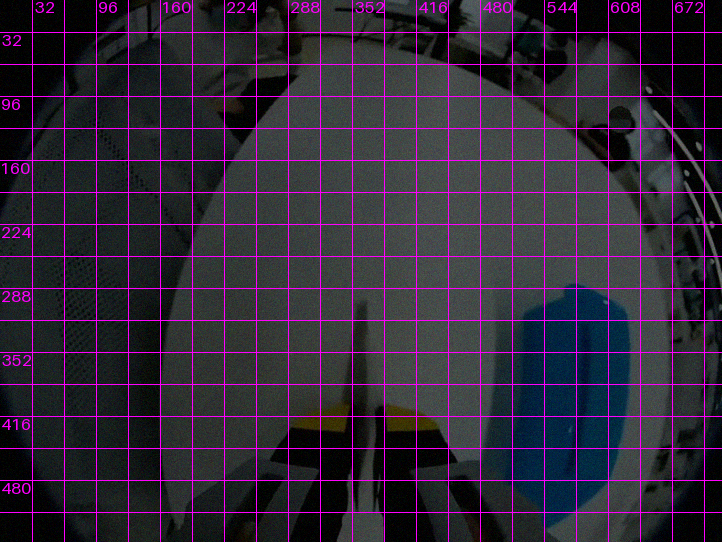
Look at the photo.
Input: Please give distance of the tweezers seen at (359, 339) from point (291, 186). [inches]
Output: 4.7 inches
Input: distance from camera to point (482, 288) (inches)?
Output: 6.2 inches
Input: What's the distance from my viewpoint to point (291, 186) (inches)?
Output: 6.3 inches
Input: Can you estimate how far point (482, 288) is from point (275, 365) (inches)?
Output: 5.7 inches
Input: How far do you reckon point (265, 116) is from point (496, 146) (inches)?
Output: 10.9 inches
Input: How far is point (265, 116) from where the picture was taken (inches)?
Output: 7.4 inches
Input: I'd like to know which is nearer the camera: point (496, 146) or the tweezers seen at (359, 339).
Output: the tweezers seen at (359, 339)
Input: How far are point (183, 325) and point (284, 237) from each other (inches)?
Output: 3.5 inches
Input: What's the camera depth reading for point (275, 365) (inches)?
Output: 4.8 inches
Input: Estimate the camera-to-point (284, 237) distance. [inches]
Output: 5.8 inches
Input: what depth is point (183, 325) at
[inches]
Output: 4.7 inches
